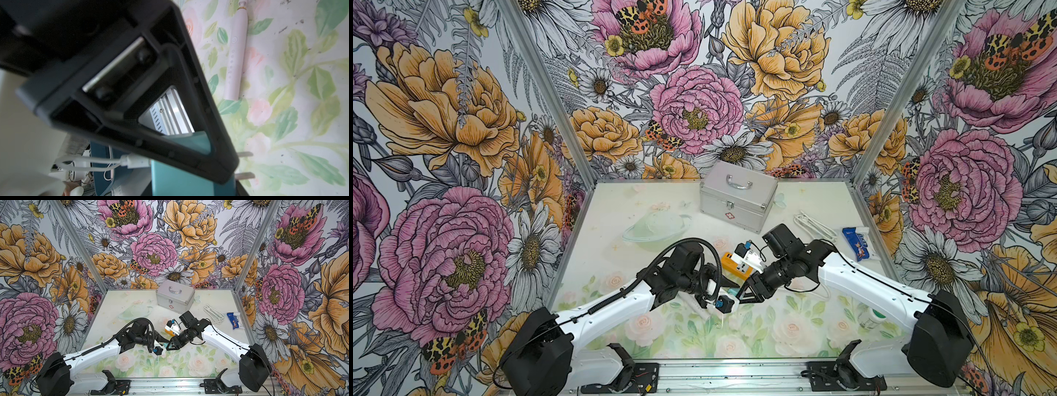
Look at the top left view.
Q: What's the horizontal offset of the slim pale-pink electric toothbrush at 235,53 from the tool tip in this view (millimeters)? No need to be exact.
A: right 63
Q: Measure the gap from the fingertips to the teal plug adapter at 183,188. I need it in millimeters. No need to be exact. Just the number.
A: 24
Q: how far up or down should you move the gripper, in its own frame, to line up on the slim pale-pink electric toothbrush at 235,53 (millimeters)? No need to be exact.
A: up 52
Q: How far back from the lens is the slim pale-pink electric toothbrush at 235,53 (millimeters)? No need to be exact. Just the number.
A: 225
